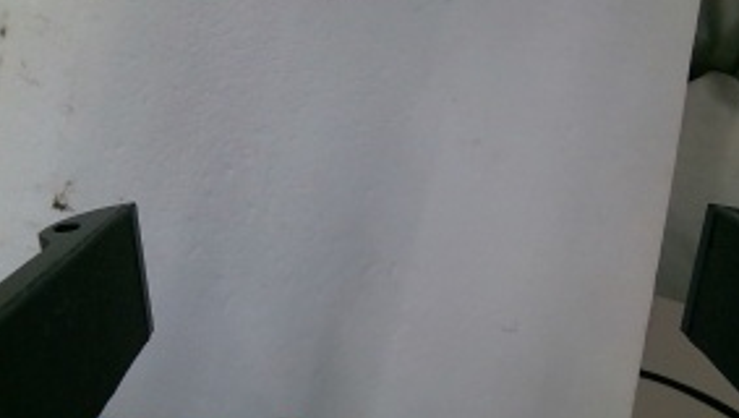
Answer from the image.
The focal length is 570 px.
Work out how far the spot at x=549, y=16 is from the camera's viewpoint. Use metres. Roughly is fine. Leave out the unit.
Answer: 0.24
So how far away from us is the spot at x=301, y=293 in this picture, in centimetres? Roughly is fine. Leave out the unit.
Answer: 24
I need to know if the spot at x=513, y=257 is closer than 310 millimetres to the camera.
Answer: yes
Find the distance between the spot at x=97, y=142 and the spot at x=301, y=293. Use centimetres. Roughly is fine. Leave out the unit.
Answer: 11
